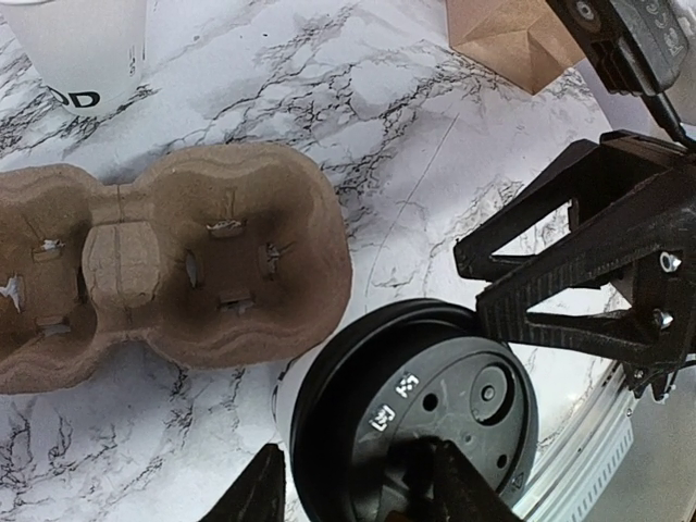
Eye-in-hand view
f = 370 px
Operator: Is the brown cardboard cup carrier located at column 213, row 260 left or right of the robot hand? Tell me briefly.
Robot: Should be left.
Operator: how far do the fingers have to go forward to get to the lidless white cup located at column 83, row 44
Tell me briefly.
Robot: Something like 8.8 cm.
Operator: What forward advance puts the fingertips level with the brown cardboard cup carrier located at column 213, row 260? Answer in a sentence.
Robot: That'd be 11.4 cm.
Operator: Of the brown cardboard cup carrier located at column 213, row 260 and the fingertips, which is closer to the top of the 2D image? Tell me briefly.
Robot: The brown cardboard cup carrier located at column 213, row 260 is nearer the top of the 2D image than the fingertips.
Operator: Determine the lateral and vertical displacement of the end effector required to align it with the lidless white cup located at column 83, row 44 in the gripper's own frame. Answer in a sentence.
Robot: Shift 12.9 cm to the left and 13.4 cm up.
